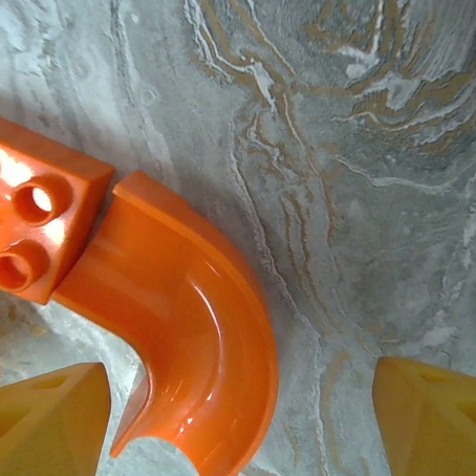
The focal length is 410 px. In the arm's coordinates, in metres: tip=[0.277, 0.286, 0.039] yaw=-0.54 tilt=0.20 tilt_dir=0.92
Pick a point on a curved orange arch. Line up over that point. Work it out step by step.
Curved orange arch: at (159, 279)
Spot straight below the gripper: (240, 361)
Gap right in the image ≈ -0.019 m
Gap up in the image ≈ 0.021 m
Image right, in the arm's axes = (cos(yaw), sin(yaw)) = (cos(-0.54), sin(-0.54)) = (0.858, -0.514)
Image up, in the arm's axes = (-sin(yaw), cos(yaw)) = (0.514, 0.858)
Move = gap right × image right + gap up × image up = -0.019 × (0.858, -0.514) + 0.021 × (0.514, 0.858) = (-0.006, 0.028) m
New position = tip + move = (0.277, 0.286) + (-0.006, 0.028) = (0.271, 0.314) m
Length of the move = √((-0.006)² + 0.028²) = 0.029 m
Already lined up (within 0.02 m)? 0.029 ≥ 0.02, so no
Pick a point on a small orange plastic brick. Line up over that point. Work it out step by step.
Small orange plastic brick: at (1, 200)
Spot straight below the gripper: (240, 361)
Gap right in the image ≈ -0.049 m
Gap up in the image ≈ 0.042 m
Image right, in the arm's axes = (cos(yaw), sin(yaw)) = (cos(-0.54), sin(-0.54)) = (0.858, -0.514)
Image up, in the arm's axes = (-sin(yaw), cos(yaw)) = (0.514, 0.858)
Move = gap right × image right + gap up × image up = -0.049 × (0.858, -0.514) + 0.042 × (0.514, 0.858) = (-0.020, 0.061) m
New position = tip + move = (0.277, 0.286) + (-0.020, 0.061) = (0.257, 0.347) m
Length of the move = √((-0.020)² + 0.061²) = 0.064 m
Already lined up (within 0.02 m)? 0.064 ≥ 0.02, so no
